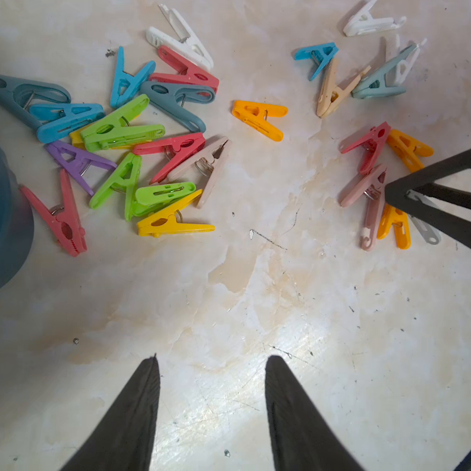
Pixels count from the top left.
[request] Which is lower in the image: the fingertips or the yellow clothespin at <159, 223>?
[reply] In the image, the fingertips appear lower than the yellow clothespin at <159, 223>.
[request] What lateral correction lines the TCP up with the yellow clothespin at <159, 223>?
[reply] Close to 3.4 cm to the left.
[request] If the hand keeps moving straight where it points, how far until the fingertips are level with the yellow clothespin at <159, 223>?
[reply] About 11.1 cm.
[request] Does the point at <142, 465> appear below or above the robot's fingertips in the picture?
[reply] The point at <142, 465> appears below the robot's fingertips in the picture.
